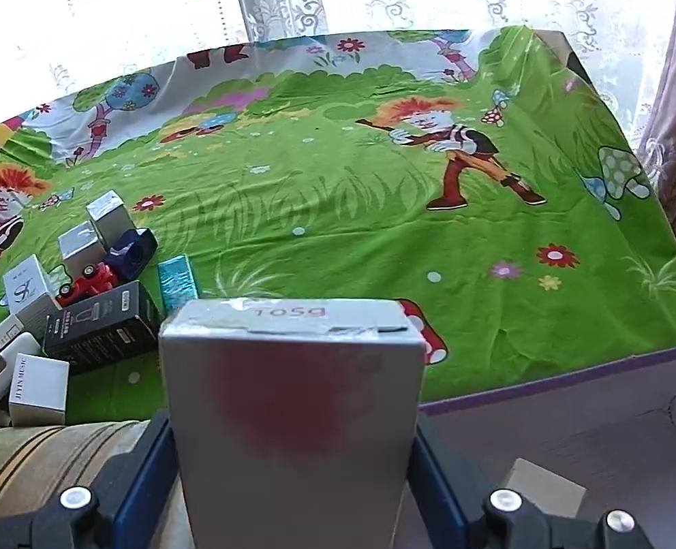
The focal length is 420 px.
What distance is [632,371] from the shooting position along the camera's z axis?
0.226 metres

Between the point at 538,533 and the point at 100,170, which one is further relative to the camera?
the point at 100,170

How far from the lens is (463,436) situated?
22.4 centimetres

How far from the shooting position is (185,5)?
64.7 centimetres

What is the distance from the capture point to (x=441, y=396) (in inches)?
9.34

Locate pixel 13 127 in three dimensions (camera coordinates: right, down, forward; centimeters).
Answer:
(-54.6, -27.1, 53.0)

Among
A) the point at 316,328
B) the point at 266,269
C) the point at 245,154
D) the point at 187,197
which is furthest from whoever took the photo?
the point at 245,154

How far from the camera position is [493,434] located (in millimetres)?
223

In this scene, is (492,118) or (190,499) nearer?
(190,499)

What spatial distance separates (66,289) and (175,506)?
23.1 cm

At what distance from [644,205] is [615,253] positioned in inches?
2.80

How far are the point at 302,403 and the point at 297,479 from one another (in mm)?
25

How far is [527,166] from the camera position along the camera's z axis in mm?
401

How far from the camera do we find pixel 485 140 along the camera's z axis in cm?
44.3

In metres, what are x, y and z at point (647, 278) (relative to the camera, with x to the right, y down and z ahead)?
(0.253, -0.002, 0.273)

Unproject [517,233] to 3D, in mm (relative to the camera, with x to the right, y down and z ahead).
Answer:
(151, -36, 329)

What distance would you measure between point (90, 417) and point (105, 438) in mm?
82

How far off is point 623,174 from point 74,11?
0.904 metres

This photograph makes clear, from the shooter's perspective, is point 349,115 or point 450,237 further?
point 349,115

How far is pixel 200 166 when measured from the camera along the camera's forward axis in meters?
0.467

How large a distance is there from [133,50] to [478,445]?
0.864m

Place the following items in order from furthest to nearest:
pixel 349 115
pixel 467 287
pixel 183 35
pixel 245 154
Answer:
pixel 183 35 > pixel 349 115 > pixel 245 154 > pixel 467 287

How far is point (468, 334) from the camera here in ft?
0.872
